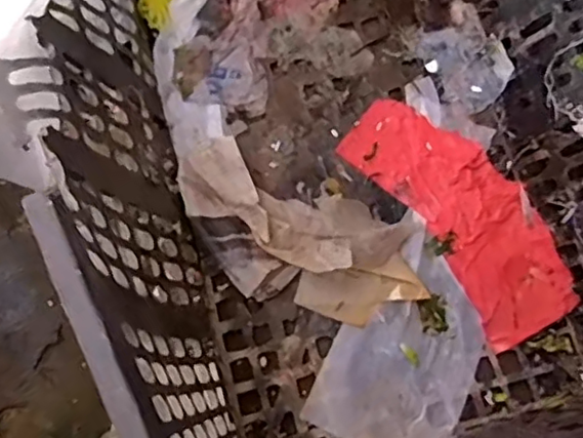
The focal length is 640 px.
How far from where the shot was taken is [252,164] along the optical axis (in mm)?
713

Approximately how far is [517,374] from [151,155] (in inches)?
17.23

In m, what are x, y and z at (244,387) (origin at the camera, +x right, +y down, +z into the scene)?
(-0.047, 0.170, 0.652)

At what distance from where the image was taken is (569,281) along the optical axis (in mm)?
670

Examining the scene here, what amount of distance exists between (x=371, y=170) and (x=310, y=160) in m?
0.068

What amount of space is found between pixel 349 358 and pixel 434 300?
110mm

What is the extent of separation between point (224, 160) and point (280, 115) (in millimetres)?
108

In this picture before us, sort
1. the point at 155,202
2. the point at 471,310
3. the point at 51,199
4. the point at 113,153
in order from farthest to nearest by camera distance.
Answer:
the point at 471,310, the point at 155,202, the point at 113,153, the point at 51,199

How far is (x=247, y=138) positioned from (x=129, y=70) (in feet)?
0.481

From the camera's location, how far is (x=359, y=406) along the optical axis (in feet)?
2.132

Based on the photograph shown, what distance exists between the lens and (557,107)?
66.4 cm

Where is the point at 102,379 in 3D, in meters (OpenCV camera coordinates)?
(-0.092, 0.078, 0.316)

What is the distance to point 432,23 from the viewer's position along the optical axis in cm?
76.9

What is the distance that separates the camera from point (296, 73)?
2.428ft

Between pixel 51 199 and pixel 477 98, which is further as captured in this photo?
pixel 477 98

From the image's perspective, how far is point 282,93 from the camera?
0.732m

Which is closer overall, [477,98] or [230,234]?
[230,234]

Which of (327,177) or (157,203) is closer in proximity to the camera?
(157,203)

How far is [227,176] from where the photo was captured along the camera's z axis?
2.148 ft

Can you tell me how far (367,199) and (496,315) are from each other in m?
0.185

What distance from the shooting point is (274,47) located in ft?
2.455

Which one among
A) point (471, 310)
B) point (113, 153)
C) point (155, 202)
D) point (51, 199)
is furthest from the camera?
point (471, 310)

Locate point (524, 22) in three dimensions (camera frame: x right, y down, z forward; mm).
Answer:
(258, -218, 701)
